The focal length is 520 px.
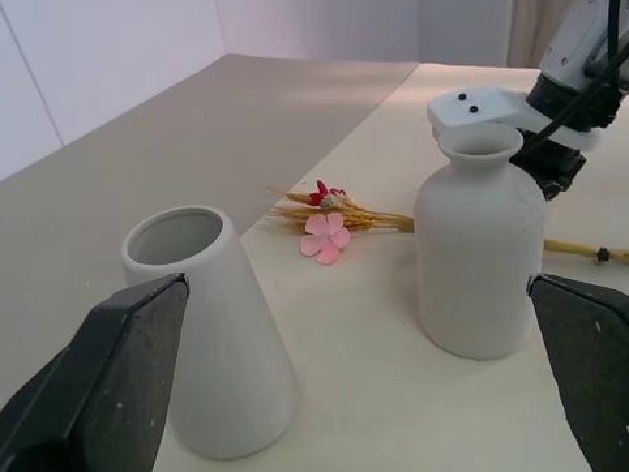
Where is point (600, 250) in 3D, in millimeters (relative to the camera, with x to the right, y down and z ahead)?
(215, 11, 385)

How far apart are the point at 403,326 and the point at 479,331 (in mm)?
61

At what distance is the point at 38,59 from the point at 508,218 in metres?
0.651

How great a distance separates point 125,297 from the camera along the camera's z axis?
84mm

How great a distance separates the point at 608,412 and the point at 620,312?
0.016 metres

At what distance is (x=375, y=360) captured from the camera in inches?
13.61

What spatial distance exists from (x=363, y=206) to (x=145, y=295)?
1.390ft

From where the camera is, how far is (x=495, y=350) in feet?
1.075

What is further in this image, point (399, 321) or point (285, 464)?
point (399, 321)

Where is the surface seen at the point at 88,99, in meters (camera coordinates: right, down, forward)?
(-0.330, -0.200, 0.749)

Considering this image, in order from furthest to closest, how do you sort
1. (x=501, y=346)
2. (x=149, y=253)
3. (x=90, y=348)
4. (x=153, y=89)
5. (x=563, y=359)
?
(x=153, y=89)
(x=501, y=346)
(x=149, y=253)
(x=563, y=359)
(x=90, y=348)

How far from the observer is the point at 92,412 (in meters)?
0.060

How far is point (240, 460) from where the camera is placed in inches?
11.78

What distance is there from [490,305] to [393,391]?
0.081 metres

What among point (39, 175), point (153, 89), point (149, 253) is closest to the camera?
point (149, 253)

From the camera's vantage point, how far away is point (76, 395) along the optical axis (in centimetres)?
6.1

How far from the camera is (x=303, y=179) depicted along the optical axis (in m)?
0.563

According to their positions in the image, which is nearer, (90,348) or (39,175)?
(90,348)

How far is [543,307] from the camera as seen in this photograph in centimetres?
9.7

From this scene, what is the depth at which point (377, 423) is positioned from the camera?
307mm

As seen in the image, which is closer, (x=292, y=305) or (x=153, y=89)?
(x=292, y=305)

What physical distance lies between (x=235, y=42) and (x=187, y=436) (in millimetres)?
848

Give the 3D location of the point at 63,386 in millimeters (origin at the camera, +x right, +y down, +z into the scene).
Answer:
(-31, 19, 62)
